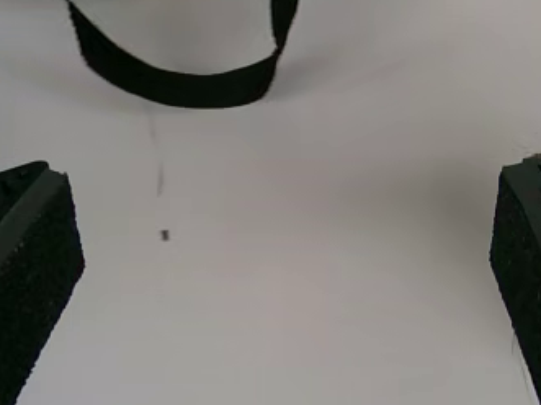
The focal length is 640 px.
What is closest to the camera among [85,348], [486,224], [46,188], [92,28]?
[46,188]

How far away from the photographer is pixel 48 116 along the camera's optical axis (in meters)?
0.412

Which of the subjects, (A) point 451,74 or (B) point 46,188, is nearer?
(B) point 46,188

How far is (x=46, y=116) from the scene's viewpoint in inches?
16.23

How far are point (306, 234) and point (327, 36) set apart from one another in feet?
0.499

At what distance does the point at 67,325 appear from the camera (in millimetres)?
353

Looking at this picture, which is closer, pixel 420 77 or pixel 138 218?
pixel 138 218

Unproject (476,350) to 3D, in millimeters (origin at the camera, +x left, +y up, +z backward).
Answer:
(-110, -78, -342)

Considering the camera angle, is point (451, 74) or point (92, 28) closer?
point (92, 28)

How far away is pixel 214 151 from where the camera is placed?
399 millimetres

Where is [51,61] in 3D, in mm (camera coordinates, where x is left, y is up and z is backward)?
(146, 95, -433)

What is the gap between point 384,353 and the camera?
1.124ft

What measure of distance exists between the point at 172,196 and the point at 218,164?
0.111 feet

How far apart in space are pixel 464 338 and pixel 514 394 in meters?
0.036

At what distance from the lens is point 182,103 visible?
14.08 inches

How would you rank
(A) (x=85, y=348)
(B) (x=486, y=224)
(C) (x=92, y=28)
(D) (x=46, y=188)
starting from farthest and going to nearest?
1. (B) (x=486, y=224)
2. (A) (x=85, y=348)
3. (C) (x=92, y=28)
4. (D) (x=46, y=188)

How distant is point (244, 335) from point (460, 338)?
0.377 feet

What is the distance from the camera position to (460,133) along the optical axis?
0.403 metres

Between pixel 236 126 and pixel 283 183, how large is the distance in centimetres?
5.1

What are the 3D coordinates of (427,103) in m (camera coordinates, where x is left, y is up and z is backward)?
(-0.104, 0.065, -0.414)

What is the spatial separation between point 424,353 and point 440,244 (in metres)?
0.064

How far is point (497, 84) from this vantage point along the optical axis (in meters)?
0.421

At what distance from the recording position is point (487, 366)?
0.338 meters
